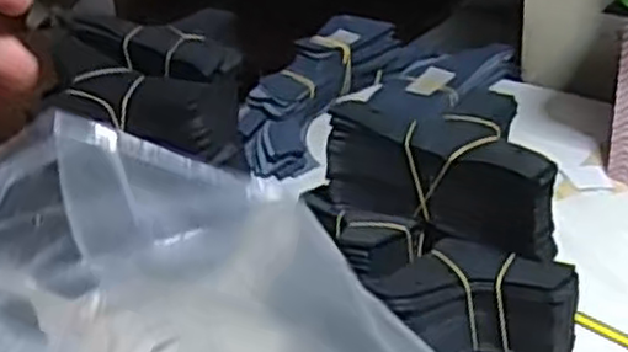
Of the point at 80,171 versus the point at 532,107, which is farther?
the point at 532,107

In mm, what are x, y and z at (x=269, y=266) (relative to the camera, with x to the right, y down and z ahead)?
(-15, 30, 294)

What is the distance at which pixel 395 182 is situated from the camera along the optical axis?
19.80 inches

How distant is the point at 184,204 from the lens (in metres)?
0.265

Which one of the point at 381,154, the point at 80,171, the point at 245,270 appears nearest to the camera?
the point at 80,171

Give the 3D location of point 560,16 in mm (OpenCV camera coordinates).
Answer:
(250, -161, 897)

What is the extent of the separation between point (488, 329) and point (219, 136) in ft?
0.717

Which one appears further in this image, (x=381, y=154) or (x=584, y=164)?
(x=584, y=164)

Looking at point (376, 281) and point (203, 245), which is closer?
point (203, 245)

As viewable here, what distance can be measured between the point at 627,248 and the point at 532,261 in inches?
8.97

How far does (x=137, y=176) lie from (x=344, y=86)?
63.1cm

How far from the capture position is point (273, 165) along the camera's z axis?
766mm

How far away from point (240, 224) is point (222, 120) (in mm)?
309

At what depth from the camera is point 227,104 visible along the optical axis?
58.4 centimetres

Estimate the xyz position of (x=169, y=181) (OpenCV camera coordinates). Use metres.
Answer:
(-0.043, 0.002, 0.262)

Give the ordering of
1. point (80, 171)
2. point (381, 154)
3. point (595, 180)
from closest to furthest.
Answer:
point (80, 171) < point (381, 154) < point (595, 180)

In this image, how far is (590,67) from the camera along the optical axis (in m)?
0.895

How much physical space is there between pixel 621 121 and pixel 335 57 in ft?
0.904

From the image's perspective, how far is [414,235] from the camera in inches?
19.89

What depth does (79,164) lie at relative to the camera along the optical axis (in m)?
0.258

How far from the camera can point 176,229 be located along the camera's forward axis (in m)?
0.268

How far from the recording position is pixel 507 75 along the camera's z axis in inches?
37.10

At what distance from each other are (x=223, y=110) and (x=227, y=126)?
11 mm
